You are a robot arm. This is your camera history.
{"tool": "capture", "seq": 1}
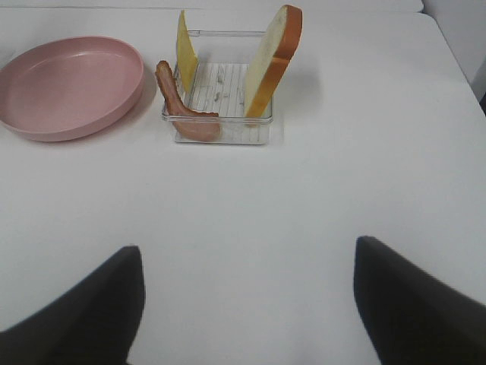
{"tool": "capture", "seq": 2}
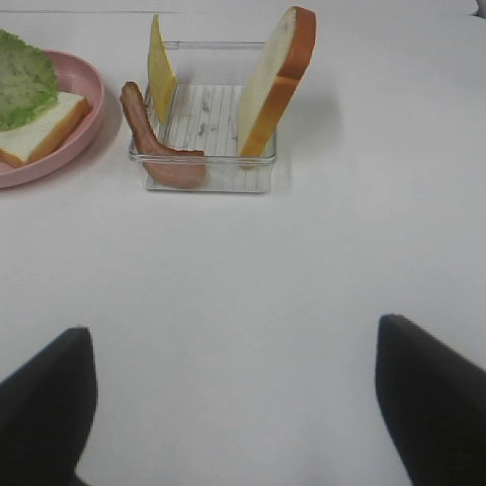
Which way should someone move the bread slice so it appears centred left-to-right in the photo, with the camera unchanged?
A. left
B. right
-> B.
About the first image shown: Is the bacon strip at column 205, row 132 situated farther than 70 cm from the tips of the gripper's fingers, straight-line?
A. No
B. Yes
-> A.
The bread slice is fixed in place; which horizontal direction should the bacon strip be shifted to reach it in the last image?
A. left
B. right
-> A.
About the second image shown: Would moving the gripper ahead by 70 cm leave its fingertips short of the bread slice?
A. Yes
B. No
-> B.
